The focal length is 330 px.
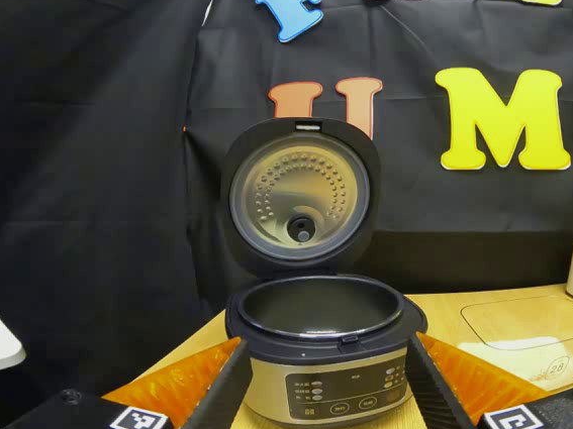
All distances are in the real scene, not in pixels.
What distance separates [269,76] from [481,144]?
0.64 m

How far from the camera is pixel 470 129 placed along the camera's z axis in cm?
63.1

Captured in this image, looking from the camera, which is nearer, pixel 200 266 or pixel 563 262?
pixel 563 262

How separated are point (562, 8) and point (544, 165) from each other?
0.56 m

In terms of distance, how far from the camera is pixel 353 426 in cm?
28.0

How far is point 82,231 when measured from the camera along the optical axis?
0.73 metres

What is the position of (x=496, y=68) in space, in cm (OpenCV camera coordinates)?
(49.4, -40.9, 57.5)

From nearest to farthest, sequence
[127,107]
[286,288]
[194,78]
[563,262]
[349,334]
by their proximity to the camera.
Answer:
1. [349,334]
2. [286,288]
3. [563,262]
4. [127,107]
5. [194,78]

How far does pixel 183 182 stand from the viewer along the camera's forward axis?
3.079 ft

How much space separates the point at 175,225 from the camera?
0.92 m

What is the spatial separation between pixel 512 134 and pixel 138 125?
0.99m

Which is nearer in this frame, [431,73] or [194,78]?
[431,73]

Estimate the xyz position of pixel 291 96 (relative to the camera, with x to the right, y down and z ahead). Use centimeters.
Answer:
(0.6, -37.5, 84.2)

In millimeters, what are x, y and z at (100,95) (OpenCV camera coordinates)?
(-547, -373, 745)

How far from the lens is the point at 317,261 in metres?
0.45

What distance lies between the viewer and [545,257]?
1.924 feet

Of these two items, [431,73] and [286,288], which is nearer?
[286,288]

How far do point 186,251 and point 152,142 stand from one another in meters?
0.38

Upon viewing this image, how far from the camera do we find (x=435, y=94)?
0.67 metres

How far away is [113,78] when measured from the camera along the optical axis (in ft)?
2.50

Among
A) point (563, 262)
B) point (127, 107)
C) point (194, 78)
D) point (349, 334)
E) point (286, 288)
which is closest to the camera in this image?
point (349, 334)

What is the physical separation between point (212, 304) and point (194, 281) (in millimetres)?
98

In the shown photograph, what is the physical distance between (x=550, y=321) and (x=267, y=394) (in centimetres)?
54.0
